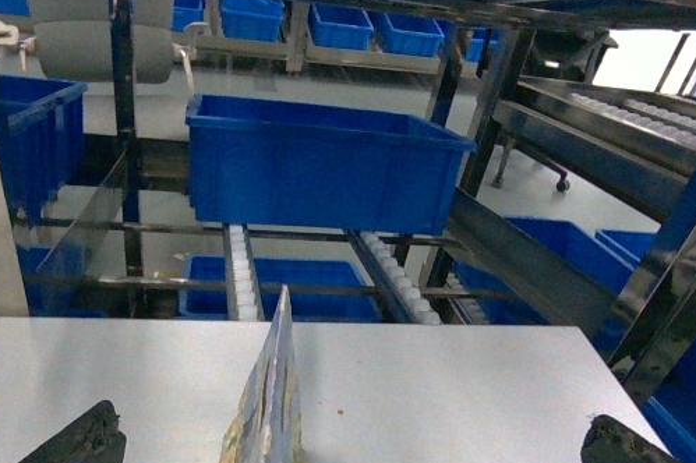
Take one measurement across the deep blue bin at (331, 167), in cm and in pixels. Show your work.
True span ≈ 43.4 cm
Edge pixels: (189, 156), (455, 177)
Apparent span = √((455 − 189)² + (177 − 156)²) = 267 px
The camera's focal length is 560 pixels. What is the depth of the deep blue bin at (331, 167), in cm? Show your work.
Distance = focal length × true span ÷ apparent span = 560 × 43.4 ÷ 267 = 91.0 cm
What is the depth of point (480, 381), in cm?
50.5
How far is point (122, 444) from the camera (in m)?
0.10
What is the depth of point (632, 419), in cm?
49.0
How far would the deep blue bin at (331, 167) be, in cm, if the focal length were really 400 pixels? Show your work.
Distance = focal length × true span ÷ apparent span = 400 × 43.4 ÷ 267 = 65.0 cm
